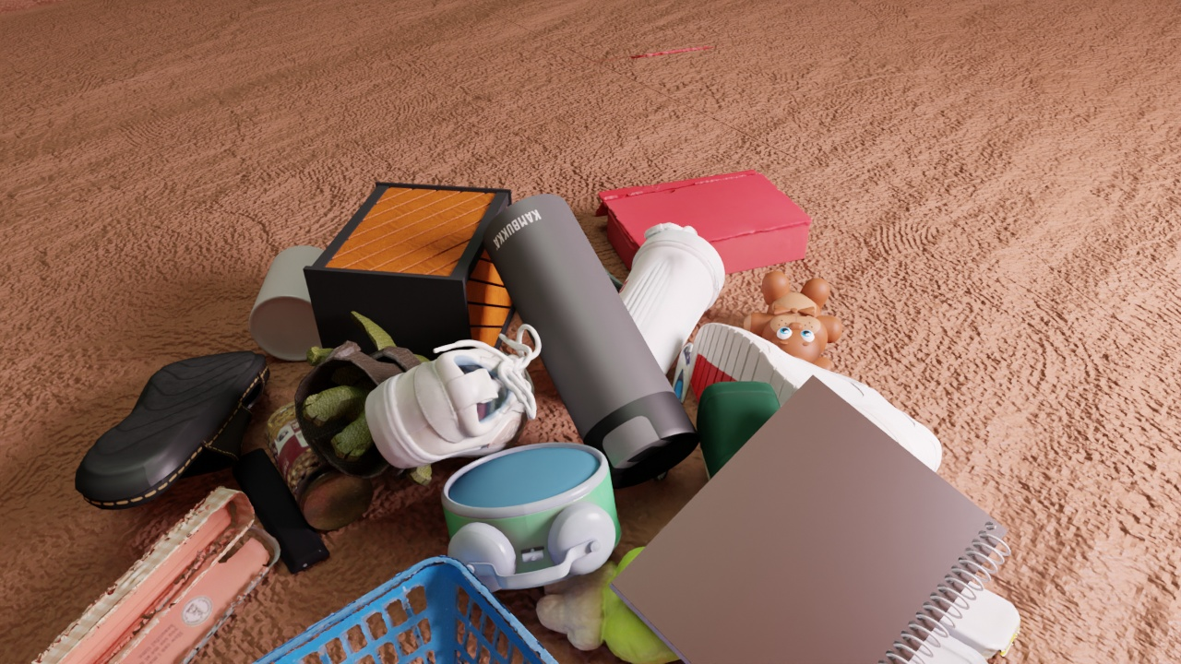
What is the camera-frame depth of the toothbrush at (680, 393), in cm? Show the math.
Edges: (689, 341), (660, 480)
Actual span across the line of sight ≈ 12.8 cm
Apparent span = √((689 − 660)² + (480 − 341)²) = 142 px
Focal length ≈ 850 px
Distance = focal length × actual span / apparent span = 850 × 12.8 / 142 = 76.6 cm
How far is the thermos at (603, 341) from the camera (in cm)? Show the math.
Edges: (515, 202), (662, 475)
Actual span across the line of sight ≈ 25.4 cm
Apparent span = √((662 − 515)² + (475 − 202)²) = 310 px
Distance = focal length × actual span / apparent span = 850 × 25.4 / 310 = 69.6 cm
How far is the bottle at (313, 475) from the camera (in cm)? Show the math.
Edges: (267, 421), (362, 517)
Actual span across the line of sight ≈ 10.9 cm
Apparent span = √((362 − 267)² + (517 − 421)²) = 135 px
Distance = focal length × actual span / apparent span = 850 × 10.9 / 135 = 68.6 cm
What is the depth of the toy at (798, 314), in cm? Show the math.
Edges: (743, 328), (831, 364)
Actual span across the line of sight ≈ 9.2 cm
Apparent span = √((831 − 743)² + (364 − 328)²) = 95 px
Distance = focal length × actual span / apparent span = 850 × 9.2 / 95 = 82.3 cm
